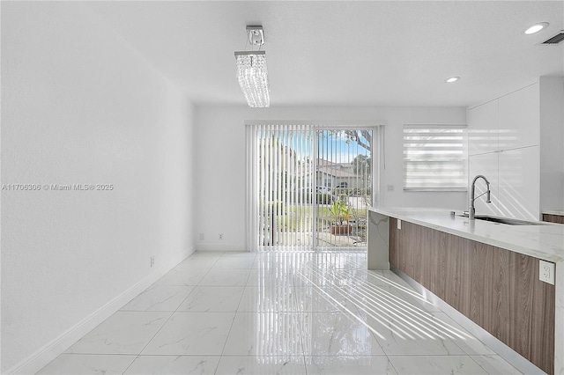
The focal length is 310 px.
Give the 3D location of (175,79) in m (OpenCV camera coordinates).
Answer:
(-1.41, -1.44, 4.10)

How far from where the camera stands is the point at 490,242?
1811 mm

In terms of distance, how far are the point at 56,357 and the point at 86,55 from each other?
2244 mm

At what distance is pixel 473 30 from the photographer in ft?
9.04

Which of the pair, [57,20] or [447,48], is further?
[447,48]

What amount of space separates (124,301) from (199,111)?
3480 millimetres

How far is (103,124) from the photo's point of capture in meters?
2.70

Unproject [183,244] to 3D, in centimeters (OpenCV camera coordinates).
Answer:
(-155, 90, 487)

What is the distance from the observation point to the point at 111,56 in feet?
9.21

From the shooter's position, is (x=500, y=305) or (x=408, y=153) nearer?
(x=500, y=305)

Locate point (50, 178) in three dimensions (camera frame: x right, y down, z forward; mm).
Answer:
(-1558, -62, 2074)

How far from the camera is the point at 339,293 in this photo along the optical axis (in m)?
3.32

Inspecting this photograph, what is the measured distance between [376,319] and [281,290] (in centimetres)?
109

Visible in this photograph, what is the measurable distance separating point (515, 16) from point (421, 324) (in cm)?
266

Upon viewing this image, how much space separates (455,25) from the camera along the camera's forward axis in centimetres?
267

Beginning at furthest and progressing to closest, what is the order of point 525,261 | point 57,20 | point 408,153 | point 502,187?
point 408,153
point 502,187
point 57,20
point 525,261

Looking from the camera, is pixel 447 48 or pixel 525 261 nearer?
pixel 525 261

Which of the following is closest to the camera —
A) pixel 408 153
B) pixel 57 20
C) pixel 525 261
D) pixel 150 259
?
pixel 525 261

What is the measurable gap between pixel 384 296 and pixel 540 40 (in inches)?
115

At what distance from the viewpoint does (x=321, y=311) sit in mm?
2852

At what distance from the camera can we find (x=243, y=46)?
3072 millimetres

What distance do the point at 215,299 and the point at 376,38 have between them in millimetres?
3015

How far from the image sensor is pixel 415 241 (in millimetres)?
3424
